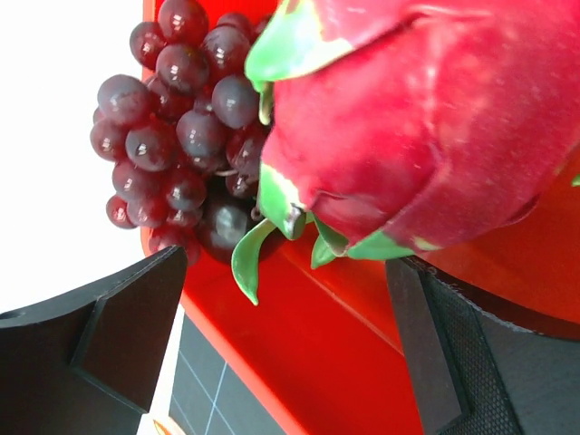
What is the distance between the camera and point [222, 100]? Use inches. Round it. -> 6in
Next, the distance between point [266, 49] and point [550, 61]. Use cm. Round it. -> 6cm
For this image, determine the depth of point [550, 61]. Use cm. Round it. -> 7cm
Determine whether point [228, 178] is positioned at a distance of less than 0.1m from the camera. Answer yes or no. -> no
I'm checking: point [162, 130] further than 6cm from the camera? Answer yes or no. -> yes
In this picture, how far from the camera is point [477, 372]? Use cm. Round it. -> 8cm
